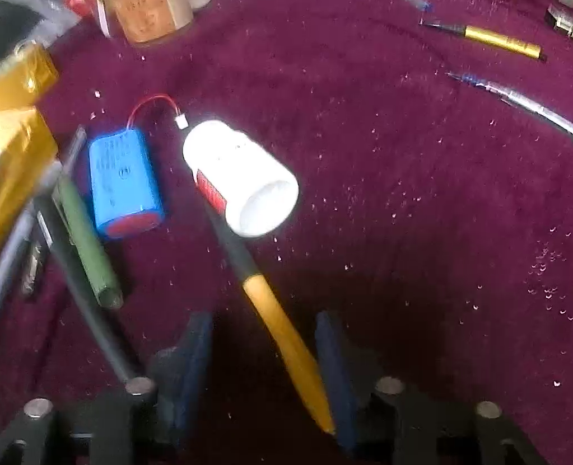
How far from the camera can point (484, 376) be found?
4.24 inches

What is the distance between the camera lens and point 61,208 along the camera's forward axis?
0.525 feet

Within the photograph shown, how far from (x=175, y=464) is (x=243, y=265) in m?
0.083

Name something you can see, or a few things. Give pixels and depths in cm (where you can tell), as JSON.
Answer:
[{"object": "white bottle", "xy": [237, 183], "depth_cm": 13.3}, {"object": "yellow-and-black pen", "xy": [273, 304], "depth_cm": 12.6}, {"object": "green pen", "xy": [86, 242], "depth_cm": 13.6}, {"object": "gold pen", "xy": [492, 38], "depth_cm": 25.4}, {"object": "blue battery pack", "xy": [125, 181], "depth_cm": 15.8}, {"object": "clear pen", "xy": [536, 108]}]

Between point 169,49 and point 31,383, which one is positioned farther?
point 169,49

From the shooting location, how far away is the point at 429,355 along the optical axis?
0.381 ft

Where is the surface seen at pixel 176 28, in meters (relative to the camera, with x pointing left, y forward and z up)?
(0.111, 0.303, 0.216)

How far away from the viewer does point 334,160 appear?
17.7 cm

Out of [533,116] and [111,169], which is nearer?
[111,169]

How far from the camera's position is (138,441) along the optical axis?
0.061m

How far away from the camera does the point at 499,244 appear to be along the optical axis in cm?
13.9

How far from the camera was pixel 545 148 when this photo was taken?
17.2cm

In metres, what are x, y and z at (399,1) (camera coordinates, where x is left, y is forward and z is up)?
(-0.136, 0.320, 0.266)

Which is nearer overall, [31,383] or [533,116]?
[31,383]

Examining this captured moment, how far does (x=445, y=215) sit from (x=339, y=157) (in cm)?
6.2

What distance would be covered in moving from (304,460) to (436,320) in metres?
0.072

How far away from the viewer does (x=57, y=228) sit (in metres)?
0.148

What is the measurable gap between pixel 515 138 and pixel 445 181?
0.074 metres
